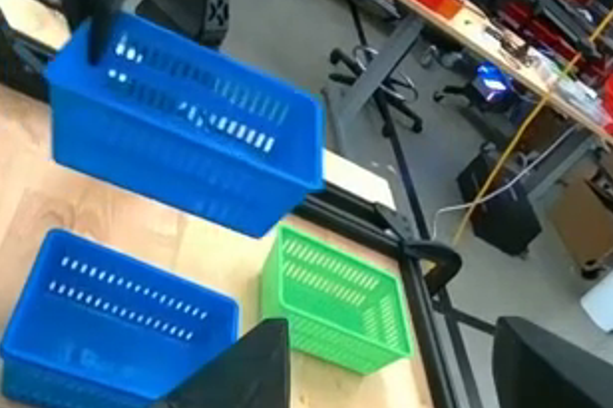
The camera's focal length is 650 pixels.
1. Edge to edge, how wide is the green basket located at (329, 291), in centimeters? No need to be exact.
15 cm
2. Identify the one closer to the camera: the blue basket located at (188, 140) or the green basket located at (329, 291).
the blue basket
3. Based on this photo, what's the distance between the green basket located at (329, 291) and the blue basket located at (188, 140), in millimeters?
376 mm
